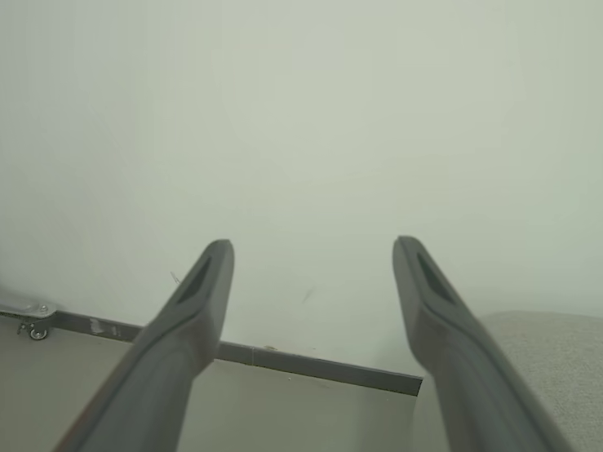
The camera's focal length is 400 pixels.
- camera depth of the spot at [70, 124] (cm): 75.0
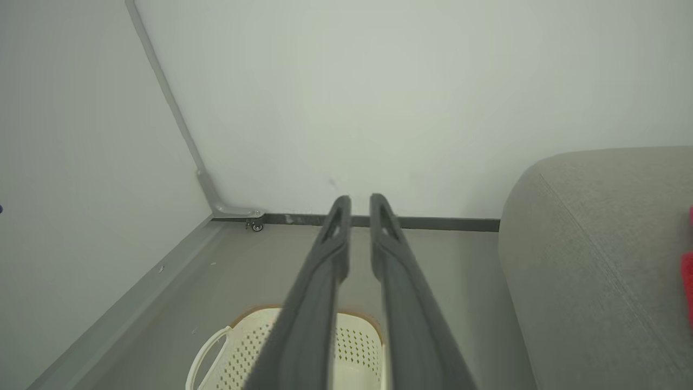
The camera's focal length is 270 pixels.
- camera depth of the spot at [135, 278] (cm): 76.2
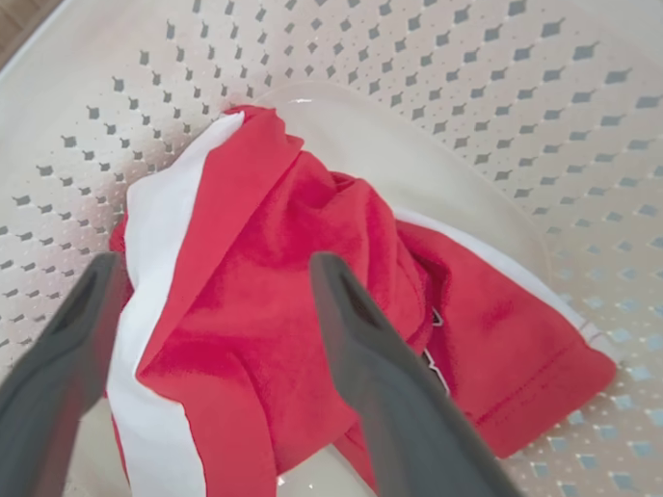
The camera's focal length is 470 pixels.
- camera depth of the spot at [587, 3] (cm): 14.3
